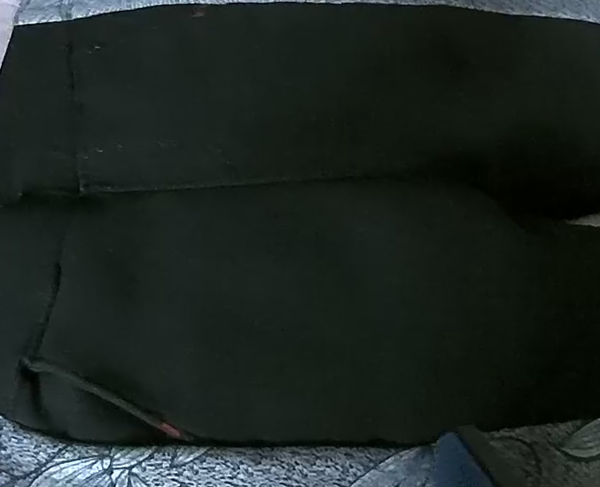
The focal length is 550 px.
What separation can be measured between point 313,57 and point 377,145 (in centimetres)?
6.8

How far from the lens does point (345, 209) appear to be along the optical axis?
0.270 meters

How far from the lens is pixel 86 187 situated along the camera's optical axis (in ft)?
0.917

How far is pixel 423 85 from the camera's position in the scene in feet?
1.031

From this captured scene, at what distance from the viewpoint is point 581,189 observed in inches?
11.88

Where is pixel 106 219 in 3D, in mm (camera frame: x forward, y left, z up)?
(266, 98, 13)

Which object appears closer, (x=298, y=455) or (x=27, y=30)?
(x=298, y=455)

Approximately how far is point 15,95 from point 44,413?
0.645ft

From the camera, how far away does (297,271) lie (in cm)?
25.3

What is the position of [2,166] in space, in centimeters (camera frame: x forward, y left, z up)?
(28.1, 17.0, 4.7)

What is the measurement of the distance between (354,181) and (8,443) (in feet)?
0.716

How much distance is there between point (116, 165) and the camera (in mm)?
284

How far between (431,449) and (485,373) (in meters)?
0.043

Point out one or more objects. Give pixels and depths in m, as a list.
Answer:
- blue leaf-patterned cloth (108, 483): 0.214 m
- black pants (375, 231): 0.263 m

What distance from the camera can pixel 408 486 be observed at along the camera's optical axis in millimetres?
223

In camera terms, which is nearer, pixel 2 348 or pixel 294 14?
pixel 2 348

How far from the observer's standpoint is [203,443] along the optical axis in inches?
8.74

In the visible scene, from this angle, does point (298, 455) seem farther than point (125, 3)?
No
